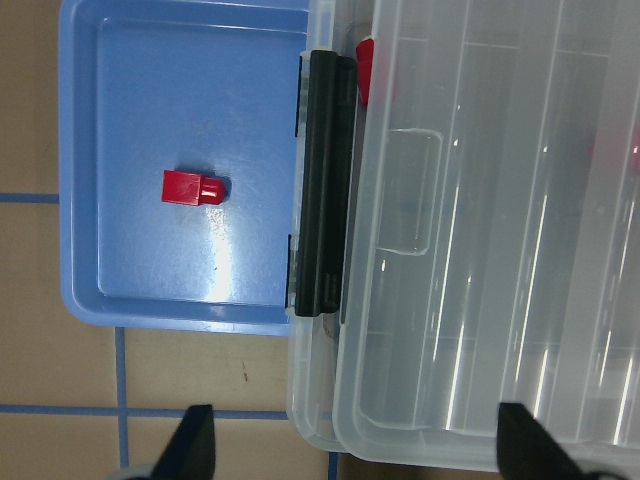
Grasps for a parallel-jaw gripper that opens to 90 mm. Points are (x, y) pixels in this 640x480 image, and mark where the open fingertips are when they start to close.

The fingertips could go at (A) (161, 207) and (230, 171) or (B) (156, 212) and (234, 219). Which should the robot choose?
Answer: A

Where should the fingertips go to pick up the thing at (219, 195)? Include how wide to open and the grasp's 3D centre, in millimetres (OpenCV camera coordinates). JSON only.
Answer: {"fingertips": [[195, 214], [199, 162]], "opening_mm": 53, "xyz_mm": [-130, -52, 475]}

